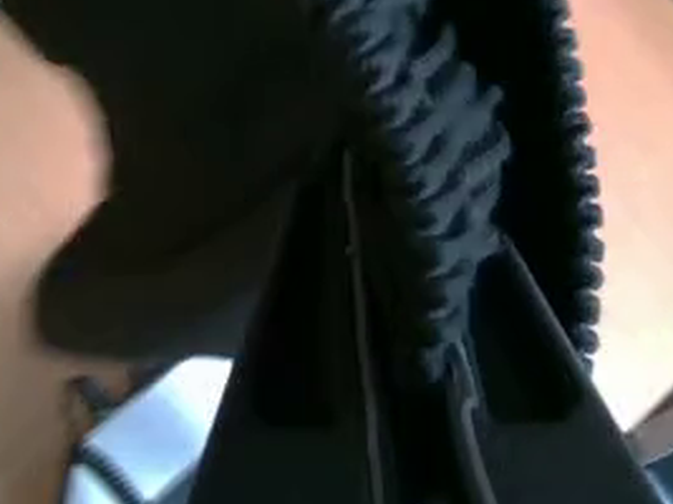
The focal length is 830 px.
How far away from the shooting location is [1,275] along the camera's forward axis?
109.7 centimetres

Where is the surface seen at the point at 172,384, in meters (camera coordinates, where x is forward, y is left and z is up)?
(0.915, 0.181, -0.144)

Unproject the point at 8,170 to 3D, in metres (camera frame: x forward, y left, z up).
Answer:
(1.112, 0.447, 0.113)

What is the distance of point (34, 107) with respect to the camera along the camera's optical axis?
1130 mm

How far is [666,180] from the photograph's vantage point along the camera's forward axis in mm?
1471

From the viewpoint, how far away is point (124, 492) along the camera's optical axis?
0.875 metres

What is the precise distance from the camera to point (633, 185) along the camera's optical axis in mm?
1446

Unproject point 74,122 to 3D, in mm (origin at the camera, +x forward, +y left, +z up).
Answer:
(1148, 370, 185)

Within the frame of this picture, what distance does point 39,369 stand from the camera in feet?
3.619

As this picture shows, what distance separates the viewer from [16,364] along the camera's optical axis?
109.6cm

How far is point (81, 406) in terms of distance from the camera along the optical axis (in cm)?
92.0

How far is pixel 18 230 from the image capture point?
1.109 meters
